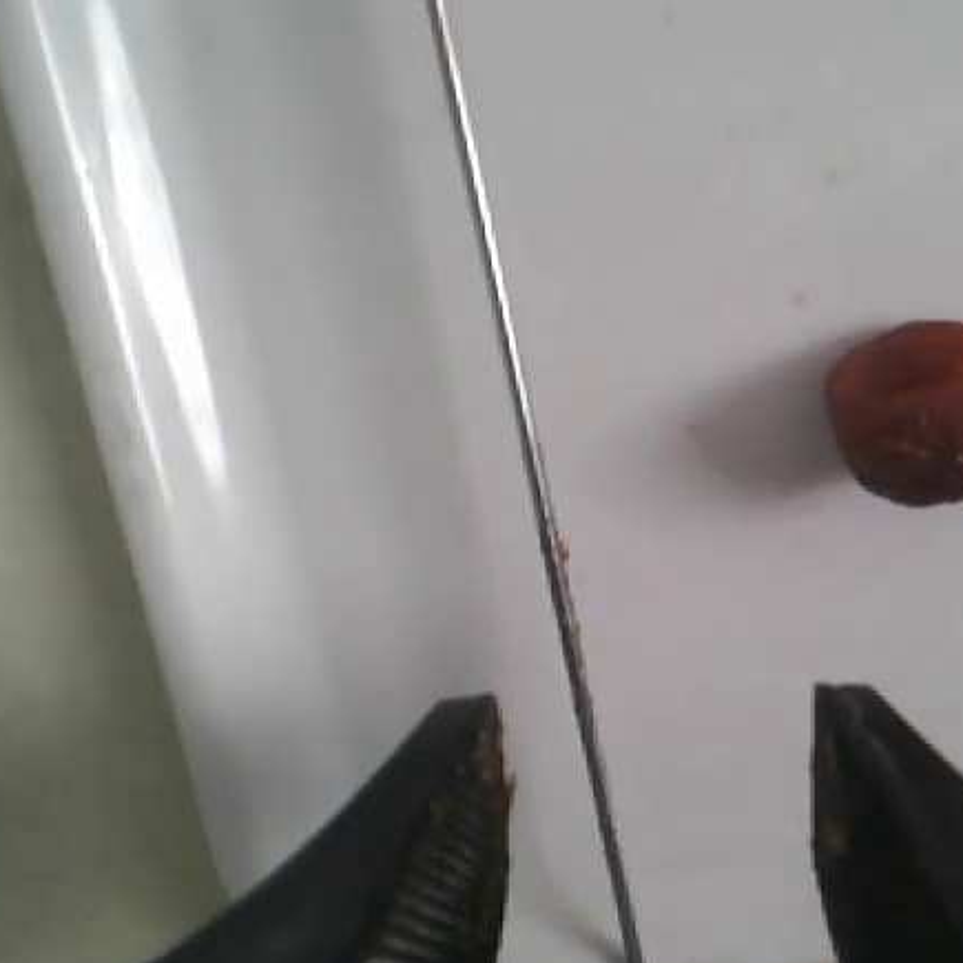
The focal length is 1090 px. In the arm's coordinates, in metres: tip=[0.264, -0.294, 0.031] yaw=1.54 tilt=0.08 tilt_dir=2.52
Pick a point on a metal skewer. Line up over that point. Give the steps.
Metal skewer: pixel (545, 521)
Going straight down, the gripper lands at: (636, 622)
Gap right in the picture ~ -0.013 m
Gap up in the picture ~ 0.016 m
Picture right, in the arm's axes = (cos(yaw), sin(yaw)) = (cos(1.54), sin(1.54)) = (0.031, 1.000)
Picture up, in the arm's axes = (-sin(yaw), cos(yaw)) = (-1.000, 0.031)
Move = gap right * picture right + gap up * picture up = -0.013 * (0.031, 1.000) + 0.016 * (-1.000, 0.031) = (-0.016, -0.013) m
Goal = tip + move = (0.264, -0.294) + (-0.016, -0.013) = (0.248, -0.307) m
Distance to move = sqrt((-0.016)**2 + (-0.013)**2) = 0.021 m
Lined up before moving (within 0.02 m)? 0.021 >= 0.02, so no
